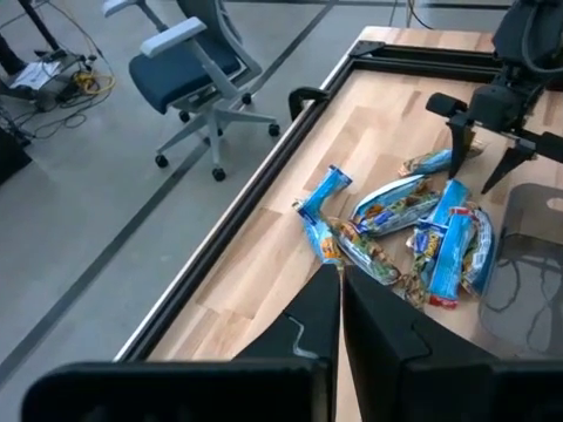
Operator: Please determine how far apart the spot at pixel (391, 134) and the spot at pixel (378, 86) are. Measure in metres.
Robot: 0.145
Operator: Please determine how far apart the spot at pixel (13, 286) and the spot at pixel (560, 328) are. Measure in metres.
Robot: 2.107
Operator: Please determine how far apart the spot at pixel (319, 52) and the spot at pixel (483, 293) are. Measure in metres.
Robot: 2.378
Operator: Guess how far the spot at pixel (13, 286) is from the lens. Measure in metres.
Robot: 1.812
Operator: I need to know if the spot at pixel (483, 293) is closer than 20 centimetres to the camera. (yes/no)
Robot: No.
